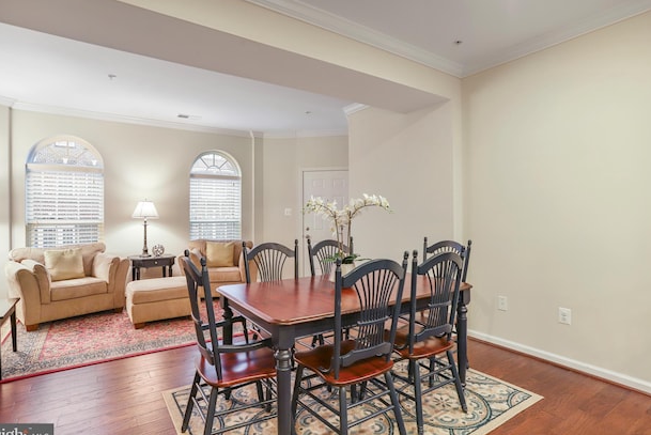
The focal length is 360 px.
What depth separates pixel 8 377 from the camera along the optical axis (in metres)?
2.66

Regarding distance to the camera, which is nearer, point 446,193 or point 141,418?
point 141,418

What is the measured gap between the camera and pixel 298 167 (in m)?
6.49

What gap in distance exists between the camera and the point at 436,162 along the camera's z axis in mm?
3686

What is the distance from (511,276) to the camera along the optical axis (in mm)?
3283

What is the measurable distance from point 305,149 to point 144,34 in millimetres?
4276

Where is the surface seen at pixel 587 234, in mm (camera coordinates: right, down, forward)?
(2011, 132, 2793)

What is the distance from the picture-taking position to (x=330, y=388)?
244cm

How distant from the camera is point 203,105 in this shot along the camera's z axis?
190 inches

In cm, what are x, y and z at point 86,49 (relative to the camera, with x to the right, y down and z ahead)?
(-211, -148, 317)

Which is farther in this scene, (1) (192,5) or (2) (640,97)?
(2) (640,97)

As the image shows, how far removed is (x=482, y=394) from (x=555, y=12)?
2742 mm

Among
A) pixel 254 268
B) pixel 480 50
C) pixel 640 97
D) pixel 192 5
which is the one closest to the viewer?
pixel 192 5

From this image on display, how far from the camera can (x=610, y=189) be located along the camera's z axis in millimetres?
2671

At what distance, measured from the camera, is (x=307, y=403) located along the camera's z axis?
7.64 feet

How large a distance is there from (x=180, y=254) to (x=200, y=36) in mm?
4199

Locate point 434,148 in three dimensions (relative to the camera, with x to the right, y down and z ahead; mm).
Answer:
(1114, -711, 3708)

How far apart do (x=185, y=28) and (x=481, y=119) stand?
8.86 ft

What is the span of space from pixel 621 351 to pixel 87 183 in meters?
6.27

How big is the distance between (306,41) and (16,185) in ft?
14.5

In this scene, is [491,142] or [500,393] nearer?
[500,393]

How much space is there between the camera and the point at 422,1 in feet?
8.04

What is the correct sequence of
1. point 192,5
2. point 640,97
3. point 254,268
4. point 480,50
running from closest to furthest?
point 192,5 < point 640,97 < point 480,50 < point 254,268
